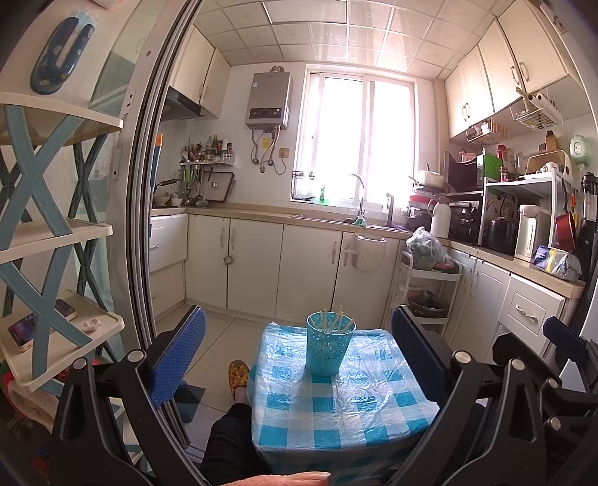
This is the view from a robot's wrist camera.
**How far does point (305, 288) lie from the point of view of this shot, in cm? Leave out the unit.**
149.6

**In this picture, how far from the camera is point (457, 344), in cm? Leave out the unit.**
97.9

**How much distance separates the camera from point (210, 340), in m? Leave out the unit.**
1.302

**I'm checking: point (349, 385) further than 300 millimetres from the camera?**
yes

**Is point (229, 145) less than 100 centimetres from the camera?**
no

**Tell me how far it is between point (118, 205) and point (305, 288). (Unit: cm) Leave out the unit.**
127.5

